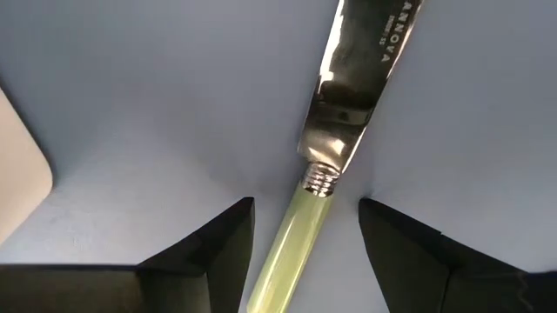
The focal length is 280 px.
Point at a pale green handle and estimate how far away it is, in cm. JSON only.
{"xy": [306, 212], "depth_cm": 10.6}
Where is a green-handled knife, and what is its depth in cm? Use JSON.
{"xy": [374, 22], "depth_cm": 7.5}
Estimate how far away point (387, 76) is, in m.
0.082
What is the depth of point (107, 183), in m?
0.115
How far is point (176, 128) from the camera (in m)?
0.099
